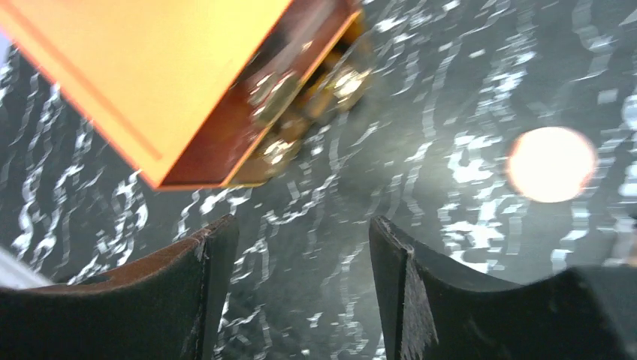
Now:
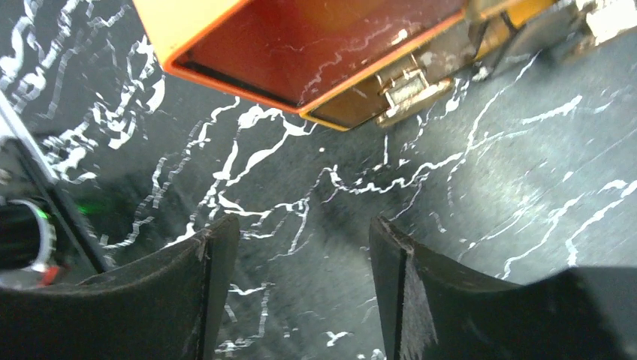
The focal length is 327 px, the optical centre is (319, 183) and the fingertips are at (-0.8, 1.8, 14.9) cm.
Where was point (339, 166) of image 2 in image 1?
[273, 210]
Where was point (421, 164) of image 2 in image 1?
[315, 190]
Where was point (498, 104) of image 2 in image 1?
[341, 139]
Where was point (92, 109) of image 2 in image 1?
[98, 245]
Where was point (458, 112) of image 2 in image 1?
[323, 152]
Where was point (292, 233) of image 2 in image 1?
[262, 265]
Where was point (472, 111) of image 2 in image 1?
[330, 148]
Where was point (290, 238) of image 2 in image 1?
[262, 269]
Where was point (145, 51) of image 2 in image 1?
[123, 191]
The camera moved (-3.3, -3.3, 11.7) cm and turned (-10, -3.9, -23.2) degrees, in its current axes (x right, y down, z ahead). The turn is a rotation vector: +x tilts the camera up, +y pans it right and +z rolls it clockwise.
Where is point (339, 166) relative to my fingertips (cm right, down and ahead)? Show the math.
In image 1: (273, 210)
Lens distortion: small
Without the rotation = (273, 210) rotated by (10, 3.9, 23.2) degrees = (299, 138)
Parallax in x = 299 − 339 = -40 px
Pixels from centre = 299 − 319 = -20 px
Depth = (focal length × move right − pixels from centre × move ahead) / parallax = (327 × (-3.3) − (-20) × 11.7) / (-40) = (-1079.1 − (-234)) / (-40) = -845.1 / (-40) = 21.1 cm
Right of the camera = (x − centre x) × depth / focal length = (339 − 319) × 21.1 / 327 = 1.3 cm
Down from the camera = (y − centre y) × depth / focal length = (166 − 183) × 21.1 / 327 = -1.1 cm
Offset = (right, down, depth) − fingertips = (1.3, -1.1, 21.1) − (-0.8, 1.8, 14.9) = (2.1, -2.9, 6.2) cm
Between the fingers? no
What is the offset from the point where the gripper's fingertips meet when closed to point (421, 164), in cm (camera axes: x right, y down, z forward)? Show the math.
In image 1: (315, 190)
Lens distortion: small
Without the rotation = (315, 190) rotated by (10, 3.9, 23.2) degrees = (346, 136)
Parallax in x = 346 − 421 = -75 px
Pixels from centre = 346 − 319 = 27 px
Depth = (focal length × move right − pixels from centre × move ahead) / parallax = (327 × (-3.3) − 27 × 11.7) / (-75) = (-1079.1 − 315.9) / (-75) = -1395 / (-75) = 18.6 cm
Right of the camera = (x − centre x) × depth / focal length = (421 − 319) × 18.6 / 327 = 5.8 cm
Down from the camera = (y − centre y) × depth / focal length = (164 − 183) × 18.6 / 327 = -1.1 cm
Offset = (right, down, depth) − fingertips = (5.8, -1.1, 18.6) − (-0.8, 1.8, 14.9) = (6.6, -2.9, 3.7) cm
Between the fingers? no
